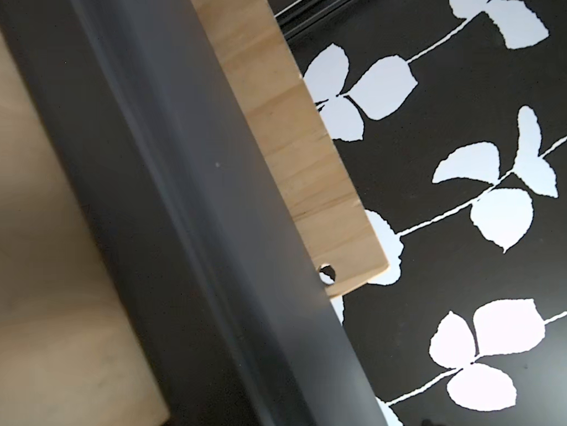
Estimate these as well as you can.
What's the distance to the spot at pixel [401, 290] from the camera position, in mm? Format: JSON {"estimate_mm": 524}
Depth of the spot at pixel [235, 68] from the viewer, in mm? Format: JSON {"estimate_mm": 150}
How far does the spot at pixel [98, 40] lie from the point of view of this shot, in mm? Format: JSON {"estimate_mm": 80}
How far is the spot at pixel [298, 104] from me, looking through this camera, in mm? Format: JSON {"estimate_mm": 148}
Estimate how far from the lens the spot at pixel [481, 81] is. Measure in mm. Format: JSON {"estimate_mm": 508}
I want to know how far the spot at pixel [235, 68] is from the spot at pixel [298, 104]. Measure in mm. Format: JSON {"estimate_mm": 28}
